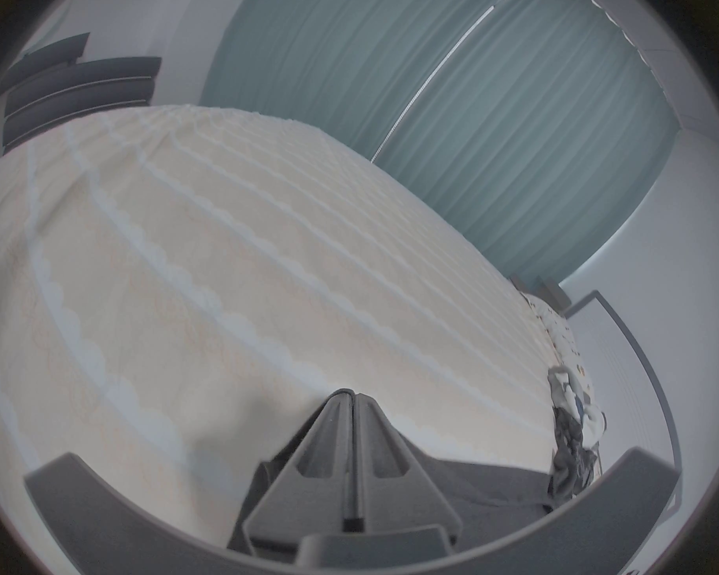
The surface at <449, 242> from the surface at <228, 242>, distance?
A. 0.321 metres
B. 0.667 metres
B
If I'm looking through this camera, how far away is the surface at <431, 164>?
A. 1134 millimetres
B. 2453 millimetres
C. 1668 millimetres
A
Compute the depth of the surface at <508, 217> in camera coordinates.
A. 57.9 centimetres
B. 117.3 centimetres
B
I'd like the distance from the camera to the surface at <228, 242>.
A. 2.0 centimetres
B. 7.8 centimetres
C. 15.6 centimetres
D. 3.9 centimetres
C
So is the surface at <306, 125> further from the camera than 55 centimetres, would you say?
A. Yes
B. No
A
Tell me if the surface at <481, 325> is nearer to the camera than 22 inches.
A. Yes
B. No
A
